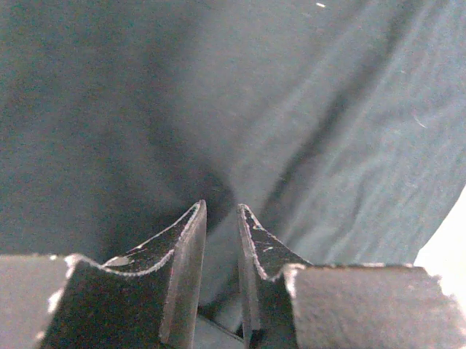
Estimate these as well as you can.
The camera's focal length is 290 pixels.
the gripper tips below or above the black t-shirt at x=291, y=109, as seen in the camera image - below
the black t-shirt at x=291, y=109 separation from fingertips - 2.8 inches
